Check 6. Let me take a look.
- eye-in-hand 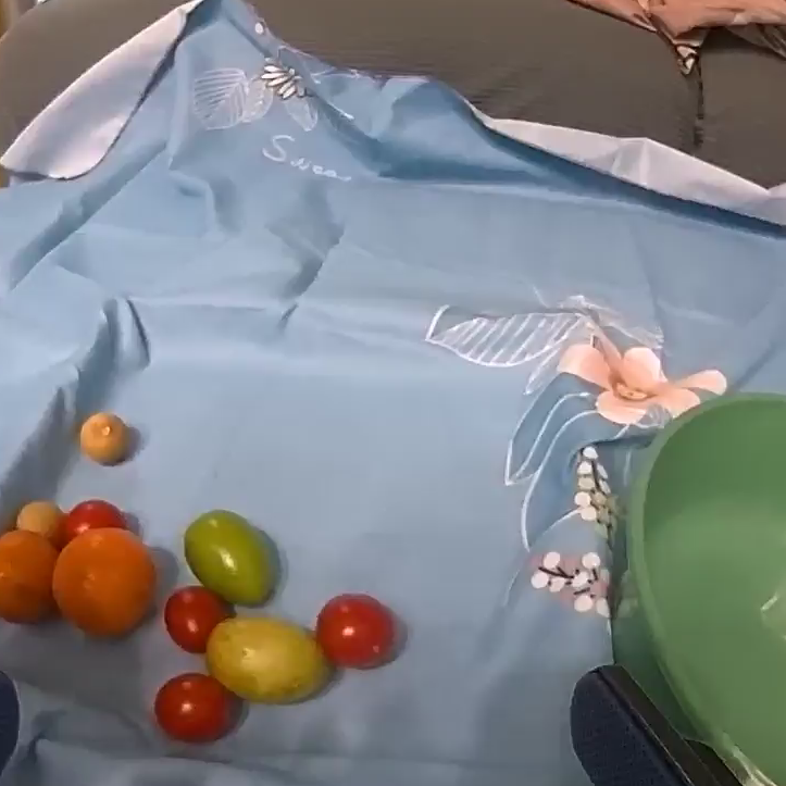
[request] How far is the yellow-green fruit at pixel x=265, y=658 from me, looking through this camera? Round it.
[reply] around 24 cm
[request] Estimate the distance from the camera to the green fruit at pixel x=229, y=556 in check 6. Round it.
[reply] around 28 cm
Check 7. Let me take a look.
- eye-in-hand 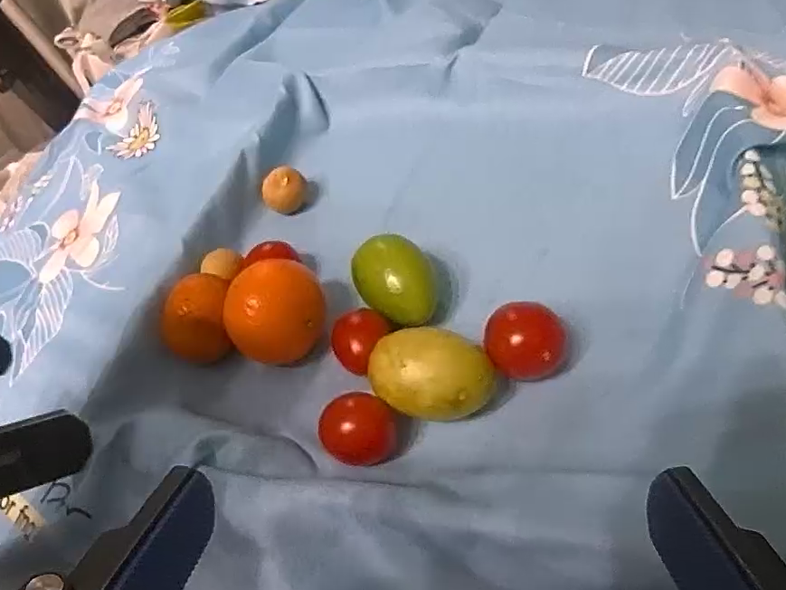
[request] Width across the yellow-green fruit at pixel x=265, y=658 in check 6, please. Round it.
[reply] around 3 cm
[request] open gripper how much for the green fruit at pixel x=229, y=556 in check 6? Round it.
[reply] around 5 cm
